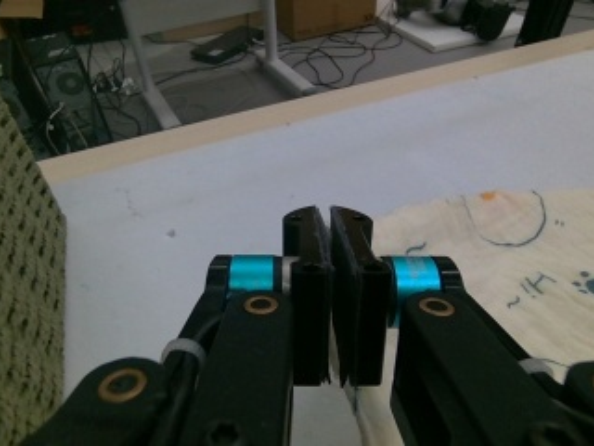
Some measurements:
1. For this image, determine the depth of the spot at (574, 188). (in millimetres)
279
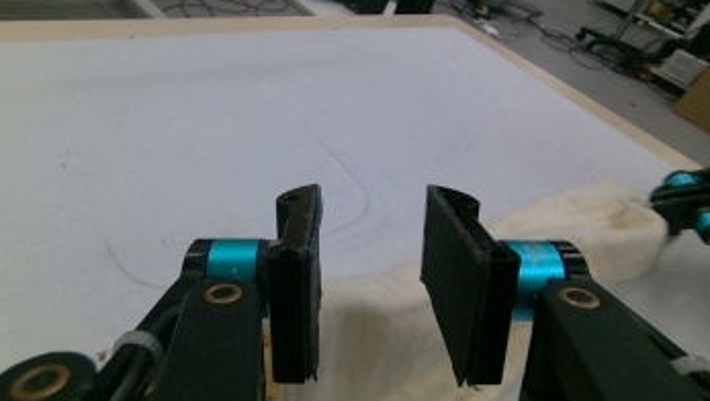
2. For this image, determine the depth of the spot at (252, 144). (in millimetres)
274
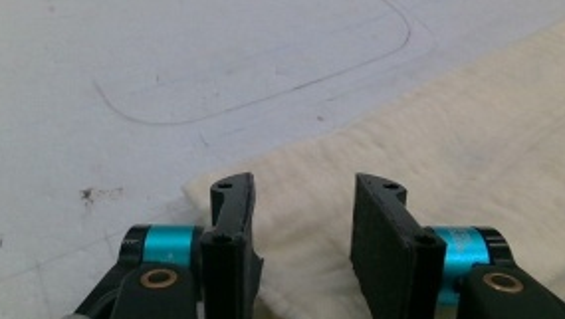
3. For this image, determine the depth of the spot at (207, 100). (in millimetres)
164
